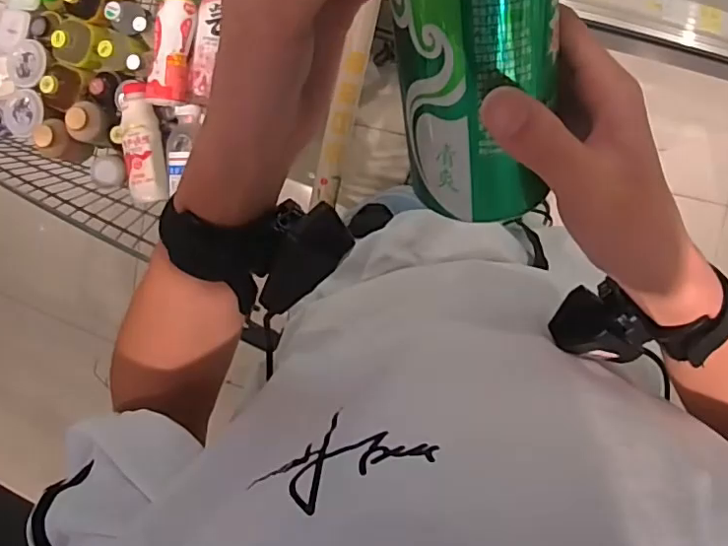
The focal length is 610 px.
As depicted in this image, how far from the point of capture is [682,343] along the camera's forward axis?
27.9 centimetres

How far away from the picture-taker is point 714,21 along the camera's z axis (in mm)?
996

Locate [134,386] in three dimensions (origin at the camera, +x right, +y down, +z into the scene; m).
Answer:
(-0.145, 0.078, 0.365)

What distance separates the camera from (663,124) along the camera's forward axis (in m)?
1.380

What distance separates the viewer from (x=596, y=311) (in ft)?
1.021

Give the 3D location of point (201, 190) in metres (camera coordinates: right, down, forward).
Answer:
(-0.077, -0.037, 0.278)

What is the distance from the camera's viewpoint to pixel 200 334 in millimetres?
352

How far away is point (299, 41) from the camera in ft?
0.728

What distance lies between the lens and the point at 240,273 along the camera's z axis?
29.3 cm

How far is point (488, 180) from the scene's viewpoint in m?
0.251

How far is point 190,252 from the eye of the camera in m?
0.298
